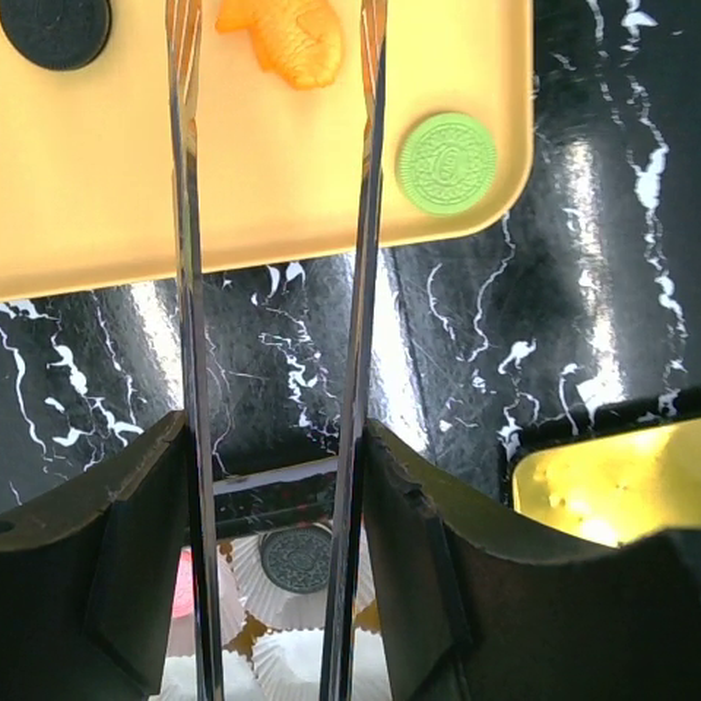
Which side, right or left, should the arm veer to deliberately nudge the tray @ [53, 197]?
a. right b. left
b
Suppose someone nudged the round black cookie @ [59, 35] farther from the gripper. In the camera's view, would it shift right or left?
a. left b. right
a
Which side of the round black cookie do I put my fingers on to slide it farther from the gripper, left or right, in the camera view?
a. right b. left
a
